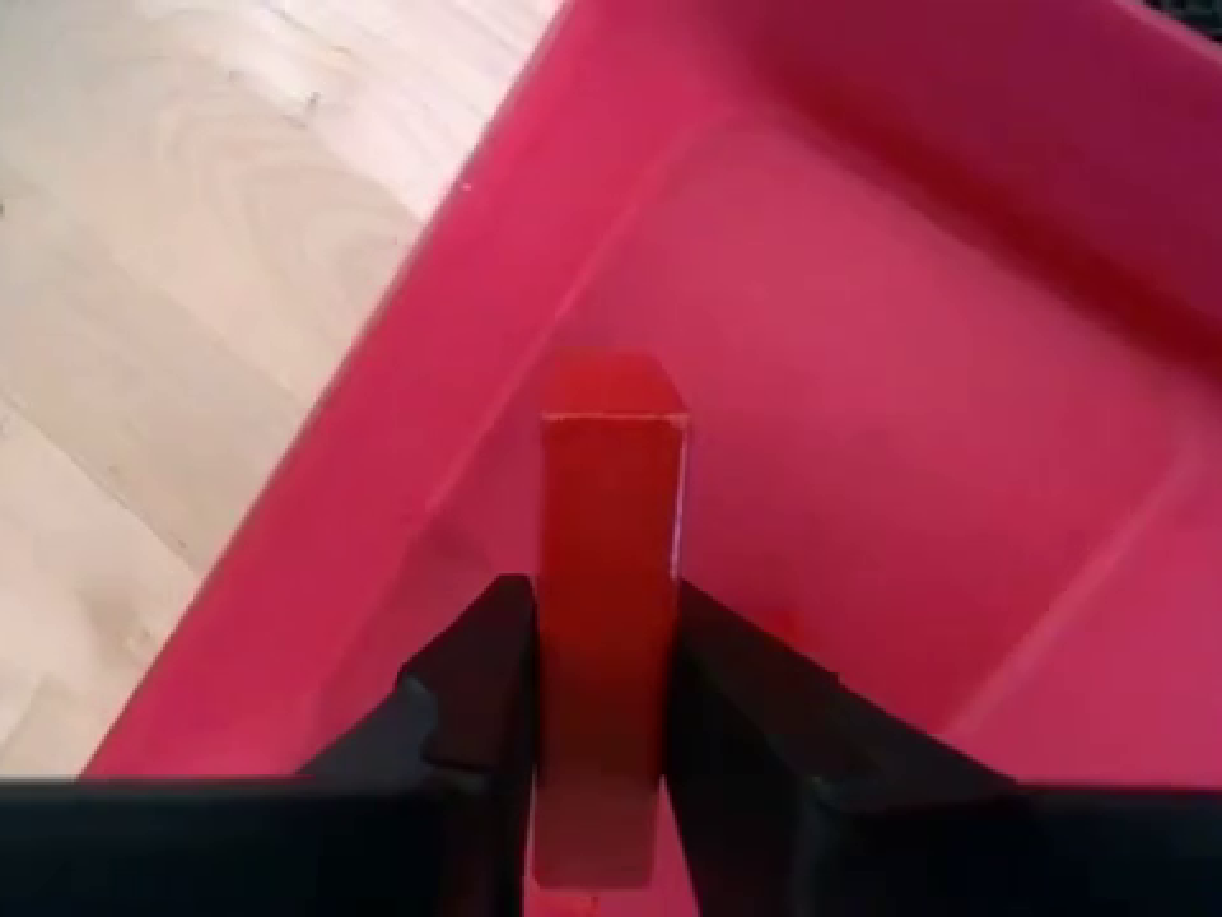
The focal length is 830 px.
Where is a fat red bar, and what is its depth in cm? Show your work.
Position in the image: (612, 408)
Edges: (539, 619), (672, 622)
Size in pixels = sqrt((672 - 539)^2 + (622 - 619)^2) = 133 px
True size: about 1.3 cm
Distance from the camera = focal length * true size / size in pixels = 830 * 1.3 / 133 = 8.1 cm
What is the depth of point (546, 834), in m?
0.088
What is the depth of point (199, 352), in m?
0.183
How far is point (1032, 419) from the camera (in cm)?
14.5
